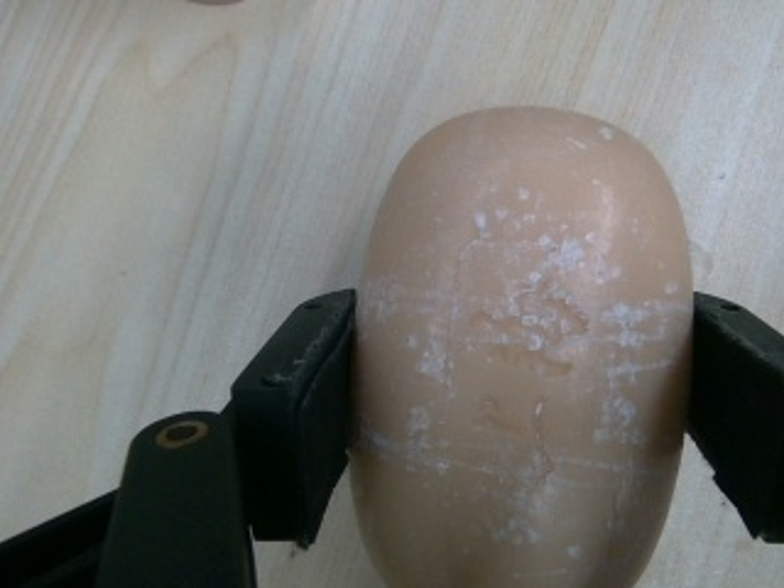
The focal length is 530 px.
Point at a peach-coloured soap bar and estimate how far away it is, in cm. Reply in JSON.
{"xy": [523, 312], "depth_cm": 7.4}
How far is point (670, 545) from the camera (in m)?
0.126
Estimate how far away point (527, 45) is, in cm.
13.2
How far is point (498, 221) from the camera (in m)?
0.076
